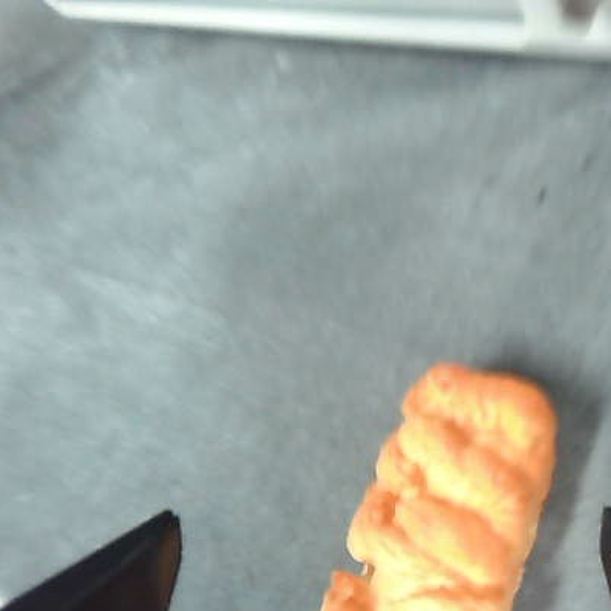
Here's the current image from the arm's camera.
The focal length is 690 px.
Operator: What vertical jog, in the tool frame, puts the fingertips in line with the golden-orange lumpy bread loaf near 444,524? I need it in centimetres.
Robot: 5.2 down
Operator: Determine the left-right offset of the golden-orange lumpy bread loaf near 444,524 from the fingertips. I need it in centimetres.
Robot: 1.6 right
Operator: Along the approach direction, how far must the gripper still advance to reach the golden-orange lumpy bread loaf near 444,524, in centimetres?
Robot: 7.8
